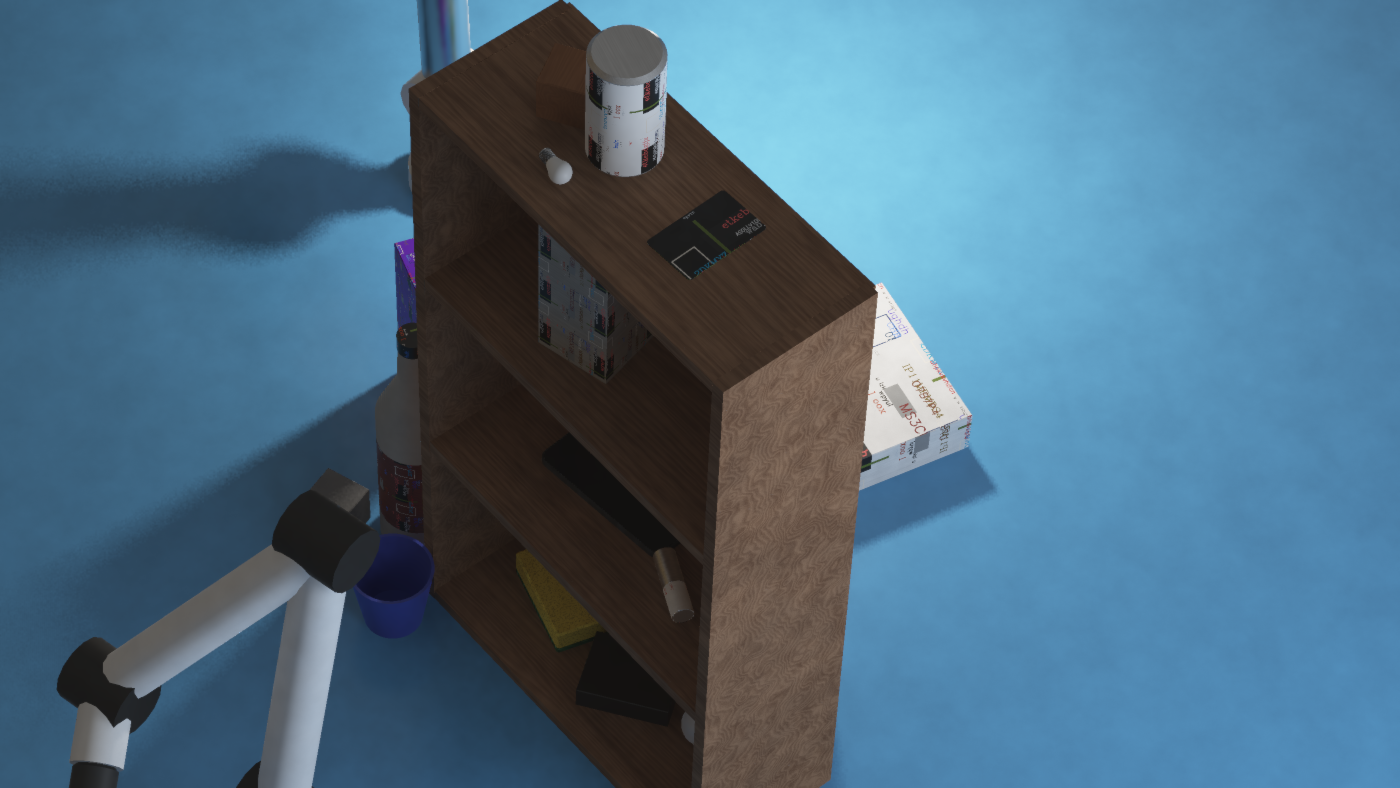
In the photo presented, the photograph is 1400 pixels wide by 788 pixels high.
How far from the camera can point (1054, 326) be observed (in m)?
4.511

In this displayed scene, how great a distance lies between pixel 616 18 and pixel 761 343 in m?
1.256

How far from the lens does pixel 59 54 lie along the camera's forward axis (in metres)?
4.696

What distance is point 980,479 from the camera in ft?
14.405

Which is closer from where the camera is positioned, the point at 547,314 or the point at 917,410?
the point at 547,314

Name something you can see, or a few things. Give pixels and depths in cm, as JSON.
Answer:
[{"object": "box", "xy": [621, 684], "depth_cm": 418.3}, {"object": "bulb", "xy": [556, 167], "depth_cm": 363.7}]

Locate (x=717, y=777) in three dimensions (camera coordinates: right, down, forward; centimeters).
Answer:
(1.6, 34.6, 399.6)

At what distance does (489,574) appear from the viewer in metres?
4.287

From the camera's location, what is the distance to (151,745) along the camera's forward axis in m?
4.173

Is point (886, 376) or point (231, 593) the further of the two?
point (886, 376)

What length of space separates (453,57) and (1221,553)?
2.972 feet

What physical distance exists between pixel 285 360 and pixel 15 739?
20.12 inches

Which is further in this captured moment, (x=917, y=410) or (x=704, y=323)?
(x=917, y=410)

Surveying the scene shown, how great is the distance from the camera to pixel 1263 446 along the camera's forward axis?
442.6 centimetres

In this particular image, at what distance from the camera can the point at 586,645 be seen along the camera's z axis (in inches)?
166.93

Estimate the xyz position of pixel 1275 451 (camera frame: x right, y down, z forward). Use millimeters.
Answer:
(574, 57, 4423)

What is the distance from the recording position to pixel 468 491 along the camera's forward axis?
4192mm

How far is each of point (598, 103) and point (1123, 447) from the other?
101.2 centimetres
